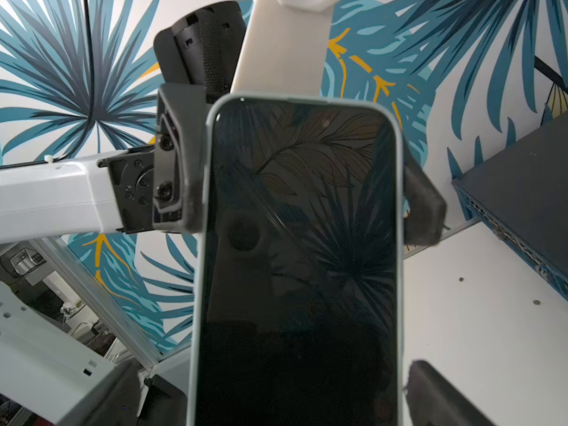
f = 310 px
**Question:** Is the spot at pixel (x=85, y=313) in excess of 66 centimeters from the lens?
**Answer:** yes

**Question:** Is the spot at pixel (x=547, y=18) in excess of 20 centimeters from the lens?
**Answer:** yes

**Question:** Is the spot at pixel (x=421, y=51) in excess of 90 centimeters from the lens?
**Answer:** no

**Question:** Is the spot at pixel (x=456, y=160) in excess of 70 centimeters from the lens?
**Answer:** no

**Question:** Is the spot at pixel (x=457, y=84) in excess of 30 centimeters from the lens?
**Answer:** yes

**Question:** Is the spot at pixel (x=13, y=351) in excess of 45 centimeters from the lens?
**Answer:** no

